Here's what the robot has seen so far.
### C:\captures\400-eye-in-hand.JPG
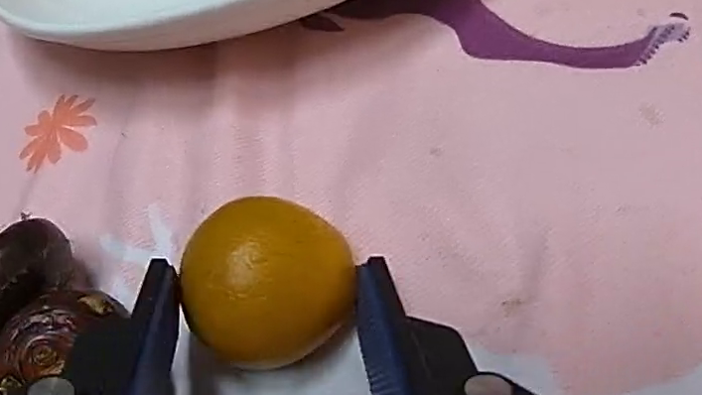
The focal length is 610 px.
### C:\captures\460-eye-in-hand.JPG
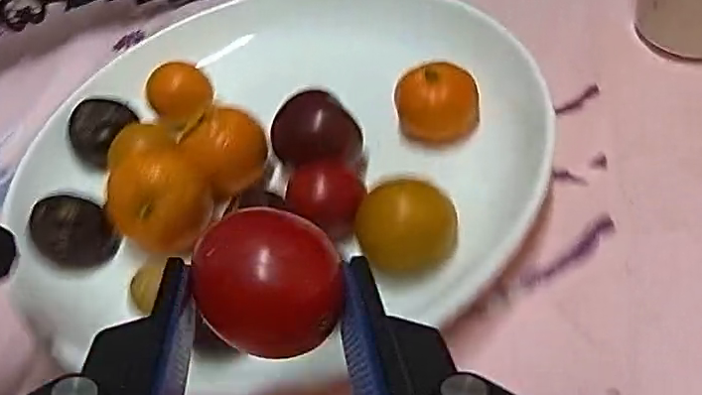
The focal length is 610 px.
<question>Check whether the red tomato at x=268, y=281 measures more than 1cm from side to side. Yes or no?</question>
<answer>yes</answer>
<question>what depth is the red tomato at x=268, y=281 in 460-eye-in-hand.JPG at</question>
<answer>That's 10.9cm.</answer>
